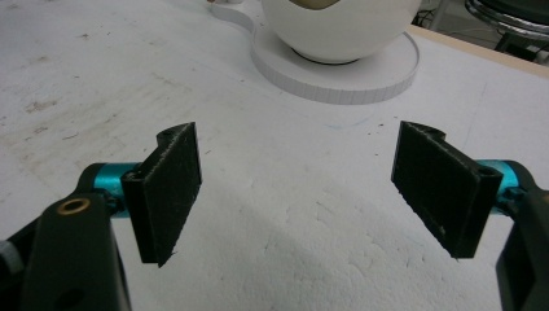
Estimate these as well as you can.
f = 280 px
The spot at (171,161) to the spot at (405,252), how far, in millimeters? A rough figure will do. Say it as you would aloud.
One hundred thirty-seven millimetres.
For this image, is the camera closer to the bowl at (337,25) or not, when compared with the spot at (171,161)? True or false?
False.
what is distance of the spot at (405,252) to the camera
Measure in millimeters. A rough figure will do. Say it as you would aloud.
One hundred fifty-seven millimetres.
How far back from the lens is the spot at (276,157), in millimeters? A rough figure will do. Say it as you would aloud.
One hundred ninety-eight millimetres.
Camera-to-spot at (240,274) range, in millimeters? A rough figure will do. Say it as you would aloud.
One hundred forty-six millimetres.
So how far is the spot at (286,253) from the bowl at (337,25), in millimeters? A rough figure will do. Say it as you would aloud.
One hundred fifty-nine millimetres.
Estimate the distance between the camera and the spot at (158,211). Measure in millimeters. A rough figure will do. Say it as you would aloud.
Seventy-eight millimetres.
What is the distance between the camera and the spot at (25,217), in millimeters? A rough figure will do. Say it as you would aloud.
One hundred sixty-two millimetres.
